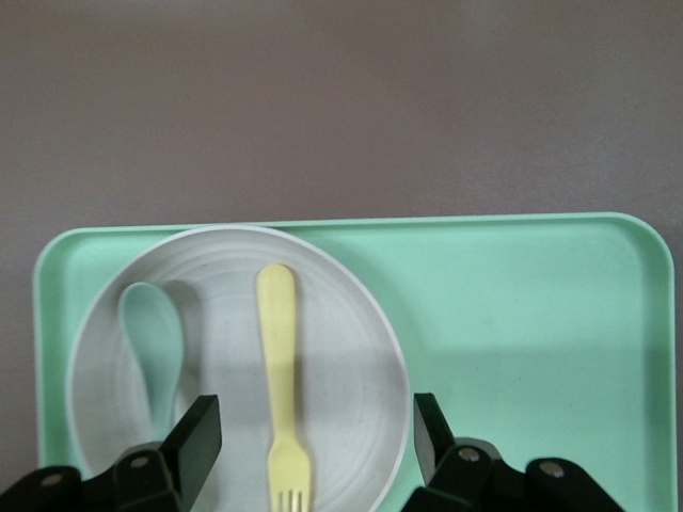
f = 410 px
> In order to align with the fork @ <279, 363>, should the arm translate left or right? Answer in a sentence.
To bring the tool in line with the fork @ <279, 363>, nudge it left.
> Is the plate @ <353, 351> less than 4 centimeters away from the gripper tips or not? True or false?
false
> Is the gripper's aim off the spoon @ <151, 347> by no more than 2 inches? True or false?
false
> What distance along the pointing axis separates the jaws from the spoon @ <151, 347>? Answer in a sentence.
Depth-wise, along the approach, the spoon @ <151, 347> lies in front of the fingers by 8.2 centimeters.
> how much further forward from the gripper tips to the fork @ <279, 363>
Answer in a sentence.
For the fingertips to be even with the fork @ <279, 363>, the arm must advance 8.2 centimeters.
